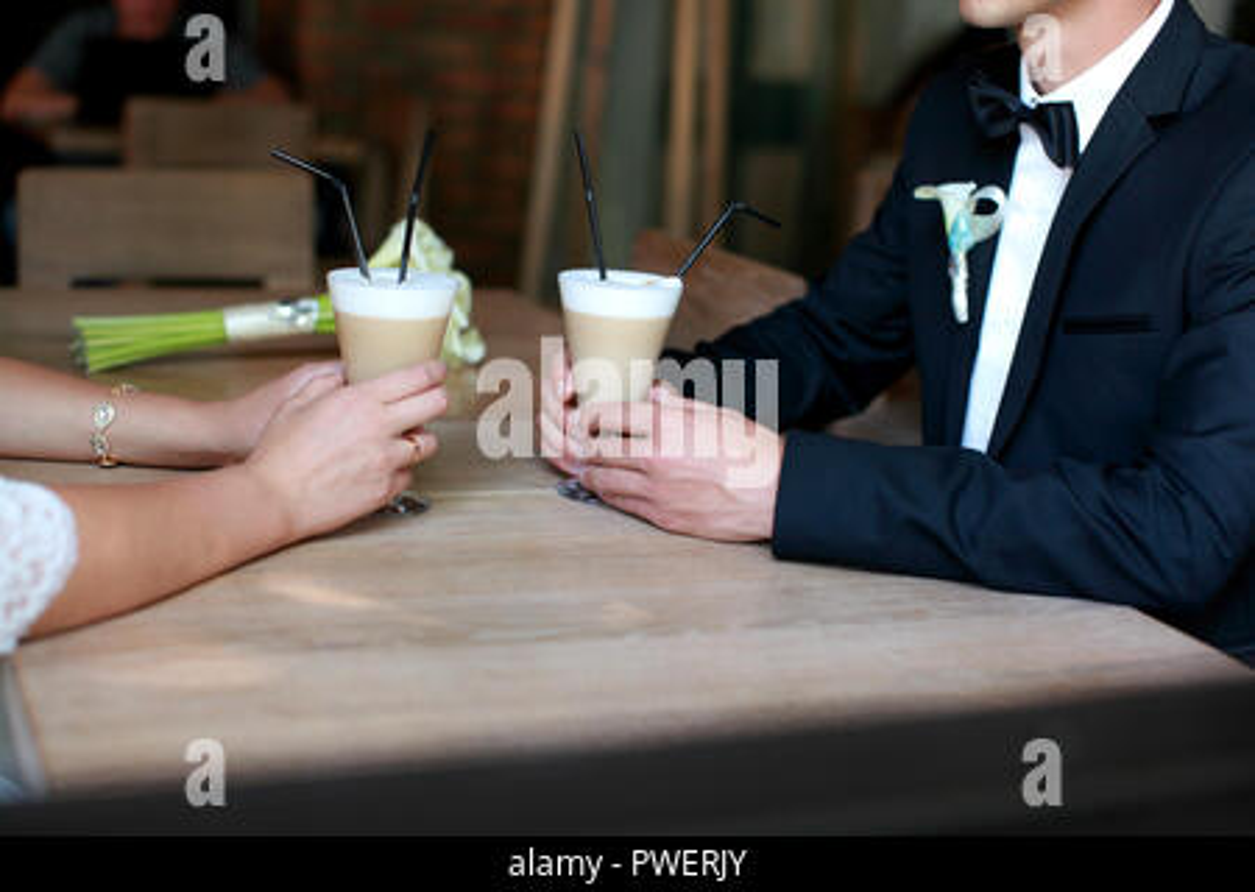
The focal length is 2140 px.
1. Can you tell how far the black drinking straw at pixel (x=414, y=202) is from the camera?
130cm
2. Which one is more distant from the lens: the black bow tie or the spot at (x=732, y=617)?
The black bow tie
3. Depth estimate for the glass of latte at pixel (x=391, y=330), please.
132cm
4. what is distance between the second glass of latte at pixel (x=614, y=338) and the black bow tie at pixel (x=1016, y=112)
36cm
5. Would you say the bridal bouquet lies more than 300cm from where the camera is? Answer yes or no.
No
